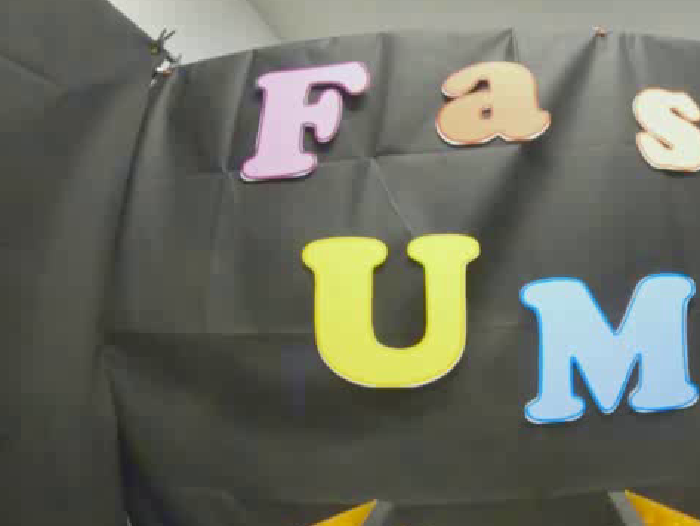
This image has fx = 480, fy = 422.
**Please compute the straight-line distance between pixel (641, 271) and pixel (391, 495). In millimetres, please. Roughly is fine. Reply in plain English.**
Pixel (641, 271) and pixel (391, 495) are 747 mm apart.

**As seen in the photo, which lies farther from the camera: pixel (172, 291) or pixel (478, 191)? Reply in plain English.**
Between pixel (172, 291) and pixel (478, 191), the greater distance from the camera belongs to pixel (172, 291).

**Need depth of pixel (644, 332) from the camera. In millimetres, please. Roughly is fine. Reply in plain English.**
The estimated depth of pixel (644, 332) from the camera is 786 mm.

**I want the one farther from the camera, pixel (641, 271) or pixel (274, 448). Reply in plain English.**
Of pixel (641, 271) and pixel (274, 448), the more distant from the viewpoint is pixel (274, 448).

**Distance of pixel (391, 495) from camera < 410 mm? Yes or no?**
No.

**Let me know the depth of pixel (391, 384). In millimetres, please. Roughly is fine. Reply in plain English.**
Seen from the camera, pixel (391, 384) lies at a depth of 921 mm.

